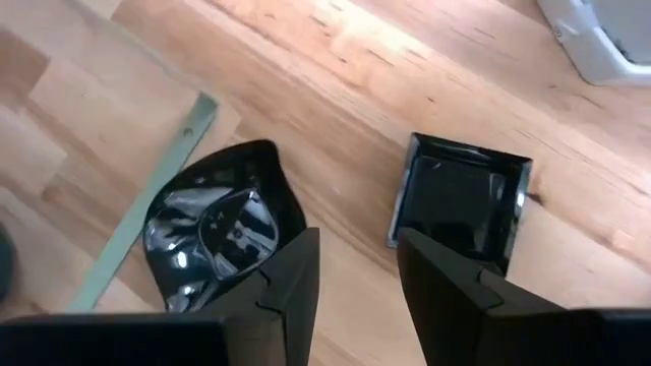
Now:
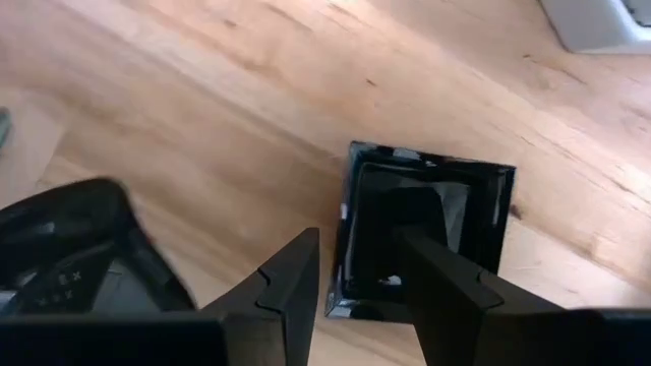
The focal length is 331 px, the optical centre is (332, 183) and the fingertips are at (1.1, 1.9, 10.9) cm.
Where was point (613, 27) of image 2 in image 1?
[610, 64]
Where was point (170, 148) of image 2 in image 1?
[299, 133]
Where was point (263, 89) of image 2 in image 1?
[361, 102]
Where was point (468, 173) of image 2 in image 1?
[495, 160]
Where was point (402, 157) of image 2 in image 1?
[447, 144]
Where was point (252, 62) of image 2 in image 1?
[354, 84]
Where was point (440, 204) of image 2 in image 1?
[475, 186]
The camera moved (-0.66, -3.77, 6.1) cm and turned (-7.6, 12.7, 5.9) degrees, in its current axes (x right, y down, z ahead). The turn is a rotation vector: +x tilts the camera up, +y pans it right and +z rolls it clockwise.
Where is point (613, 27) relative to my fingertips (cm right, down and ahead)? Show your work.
Same point in image 1: (610, 64)
Lens distortion: small
With the camera's turn undone = (610, 64) rotated by (7.6, -12.7, -5.9) degrees = (501, 10)
Disparity in x = 501 - 613 = -112 px
Pixels from centre = 501 - 332 = 169 px
Depth = (focal length × move right - pixels from centre × move ahead) / disparity = (331 × (-0.66) - 169 × 6.1) / (-112) = (-218.46 - 1030.9) / (-112) = -1249.36 / (-112) = 11.2 cm
Right of the camera ≈ 9.7 cm
Down from the camera ≈ -5.3 cm
Offset = (right, down, depth) - fingertips = (9.7, -5.3, 11.2) - (1.1, 1.9, 10.9) = (8.6, -7.2, 0.3) cm
If I closed now, would that point be between the fingertips? no
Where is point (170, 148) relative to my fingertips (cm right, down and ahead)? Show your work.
Same point in image 1: (299, 133)
Lens distortion: small
With the camera's turn undone = (299, 133) rotated by (7.6, -12.7, -5.9) degrees = (212, 91)
Disparity in y = 91 - 148 = -57 px
Pixels from centre = 91 - 183 = -92 px
Depth = (focal length × move down - pixels from centre × move ahead) / disparity = (331 × (-3.77) - (-92) × 6.1) / (-57) = (-1247.87 - (-561.2)) / (-57) = -686.67 / (-57) = 12.0 cm
Right of the camera = (x - centre x) × depth / focal length = (170 - 332) × 12.0 / 331 = -5.9 cm
Down from the camera = (y - centre y) × depth / focal length = (148 - 183) × 12.0 / 331 = -1.3 cm
Offset = (right, down, depth) - fingertips = (-5.9, -1.3, 12.0) - (1.1, 1.9, 10.9) = (-7.0, -3.2, 1.1) cm
If I closed now, would that point be between the fingertips? no
